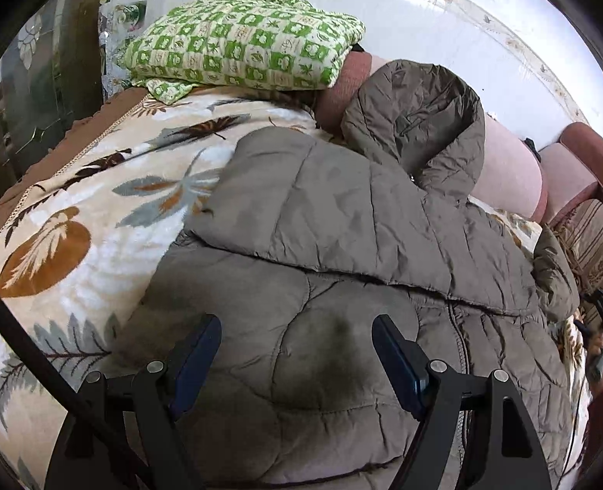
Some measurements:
> How far away does pixel <429, 366> sit from the point where this was shot?
6.8 centimeters
> Which of the two, the hood at <418, 112> or the grey-brown hooded puffer jacket at <337, 306>, is further from the camera?
the hood
> Is pixel <465, 184> set back farther from the camera than pixel <256, 404>?
yes
> Not the pixel distance, the real one: how far is pixel <135, 169> from the grey-brown hooded puffer jacket at <337, 306>?
28.7 centimeters
> Which of the two, pixel <135, 169> or pixel <317, 403>, is further from the camera?
pixel <135, 169>
> Tell me which of pixel <490, 314> and pixel <367, 150> is more distant from the lens.
pixel <367, 150>
> how far away is the hood at <418, 112> from pixel <465, 184>
16.1 centimeters
